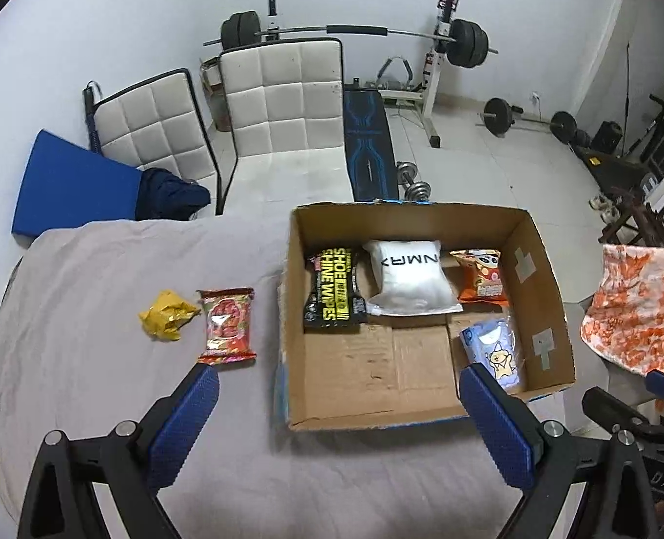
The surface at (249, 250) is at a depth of 47 cm.
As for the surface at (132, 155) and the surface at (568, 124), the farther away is the surface at (568, 124).
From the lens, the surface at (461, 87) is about 187 cm away.
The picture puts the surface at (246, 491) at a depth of 30 cm.
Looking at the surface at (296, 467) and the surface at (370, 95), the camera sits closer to the surface at (296, 467).
